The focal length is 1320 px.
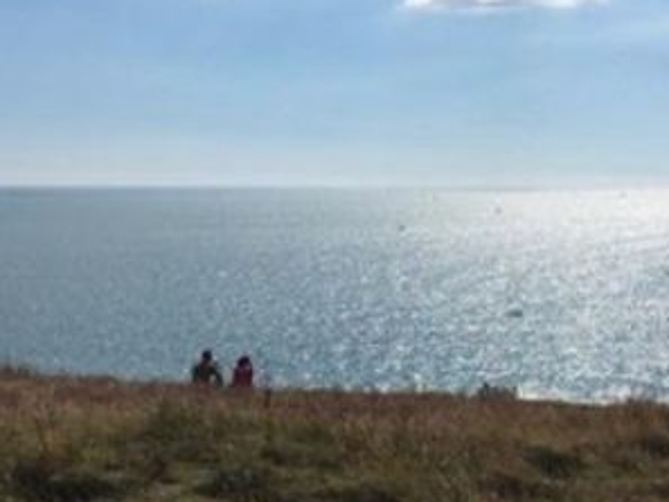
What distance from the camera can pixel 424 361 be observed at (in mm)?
79179

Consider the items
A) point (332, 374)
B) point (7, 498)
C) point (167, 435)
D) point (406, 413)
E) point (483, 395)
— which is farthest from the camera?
point (332, 374)

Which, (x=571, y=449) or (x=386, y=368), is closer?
(x=571, y=449)

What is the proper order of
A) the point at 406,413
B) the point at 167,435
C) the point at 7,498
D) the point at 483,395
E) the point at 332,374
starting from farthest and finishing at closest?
the point at 332,374
the point at 483,395
the point at 406,413
the point at 167,435
the point at 7,498

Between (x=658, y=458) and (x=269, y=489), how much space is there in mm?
4689

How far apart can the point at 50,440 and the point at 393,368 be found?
62685 mm

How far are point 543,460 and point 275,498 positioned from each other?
10.5 ft

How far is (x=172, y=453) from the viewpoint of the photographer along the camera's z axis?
14.0 m

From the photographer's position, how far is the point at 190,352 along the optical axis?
261 ft

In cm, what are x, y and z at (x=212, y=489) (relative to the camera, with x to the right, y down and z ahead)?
(-117, 231, 1299)

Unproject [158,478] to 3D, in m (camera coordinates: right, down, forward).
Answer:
(-1.73, 2.25, 13.31)

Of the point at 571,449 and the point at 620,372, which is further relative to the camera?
the point at 620,372

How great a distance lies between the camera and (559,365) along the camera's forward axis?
258 ft

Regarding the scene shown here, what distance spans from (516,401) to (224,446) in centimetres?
1255

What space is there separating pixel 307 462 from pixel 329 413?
5240 millimetres

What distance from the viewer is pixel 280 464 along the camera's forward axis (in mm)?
13768

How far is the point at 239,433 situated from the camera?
1471cm

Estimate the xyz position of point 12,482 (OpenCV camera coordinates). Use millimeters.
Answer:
(-3018, 2174, 12676)

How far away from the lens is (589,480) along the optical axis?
13774 millimetres

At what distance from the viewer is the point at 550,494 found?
42.9 ft

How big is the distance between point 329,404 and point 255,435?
7.42m

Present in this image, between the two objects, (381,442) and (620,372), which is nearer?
(381,442)

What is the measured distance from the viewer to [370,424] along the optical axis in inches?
616
